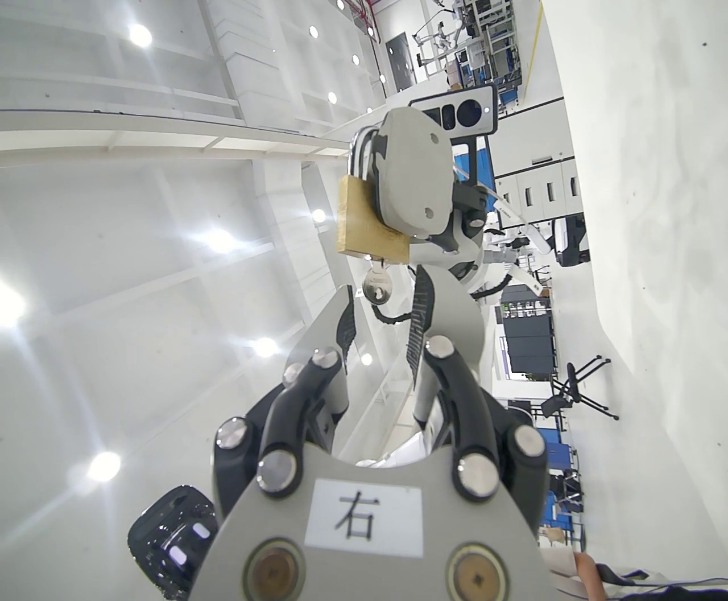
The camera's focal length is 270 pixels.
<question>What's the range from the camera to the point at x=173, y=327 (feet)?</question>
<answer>approx. 8 ft</answer>
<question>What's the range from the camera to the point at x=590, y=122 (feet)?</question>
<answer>approx. 1 ft</answer>
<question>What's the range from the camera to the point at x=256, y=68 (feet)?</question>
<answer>approx. 11 ft</answer>
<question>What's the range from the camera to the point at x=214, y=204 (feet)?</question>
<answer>approx. 10 ft</answer>
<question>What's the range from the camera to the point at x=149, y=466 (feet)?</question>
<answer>approx. 7 ft</answer>
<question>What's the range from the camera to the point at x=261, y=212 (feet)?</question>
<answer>approx. 11 ft</answer>
